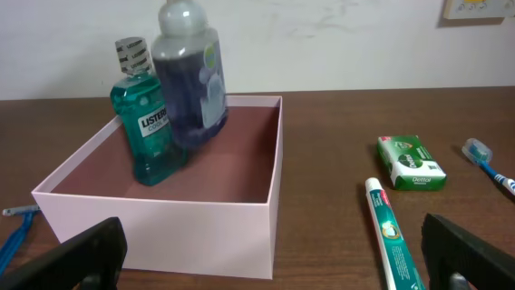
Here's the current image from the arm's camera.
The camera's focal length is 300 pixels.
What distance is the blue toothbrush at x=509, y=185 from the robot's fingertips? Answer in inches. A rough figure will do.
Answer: Roughly 15in.
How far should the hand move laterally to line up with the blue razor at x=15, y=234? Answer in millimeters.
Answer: 266mm left, approximately.
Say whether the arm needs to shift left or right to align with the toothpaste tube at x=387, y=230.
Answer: Right.
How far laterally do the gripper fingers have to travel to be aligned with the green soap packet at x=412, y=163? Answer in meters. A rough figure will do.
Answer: Something like 0.18m right.
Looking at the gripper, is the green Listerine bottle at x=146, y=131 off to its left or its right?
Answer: Going by the photo, left.
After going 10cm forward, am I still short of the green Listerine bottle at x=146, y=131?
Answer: Yes
